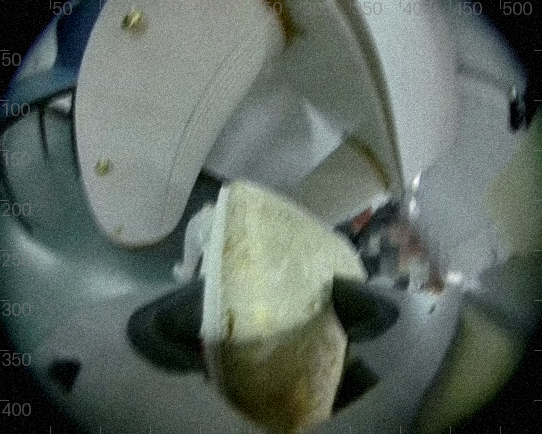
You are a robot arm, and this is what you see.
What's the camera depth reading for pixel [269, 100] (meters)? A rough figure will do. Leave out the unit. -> 0.50
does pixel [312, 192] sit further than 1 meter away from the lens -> no
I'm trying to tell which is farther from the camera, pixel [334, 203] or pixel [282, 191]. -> pixel [282, 191]
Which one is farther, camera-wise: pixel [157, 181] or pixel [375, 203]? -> pixel [375, 203]
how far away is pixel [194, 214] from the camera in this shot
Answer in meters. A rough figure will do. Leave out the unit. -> 0.60
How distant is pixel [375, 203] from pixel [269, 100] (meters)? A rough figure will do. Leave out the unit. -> 1.76
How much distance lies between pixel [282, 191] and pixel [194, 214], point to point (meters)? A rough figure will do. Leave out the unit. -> 0.63
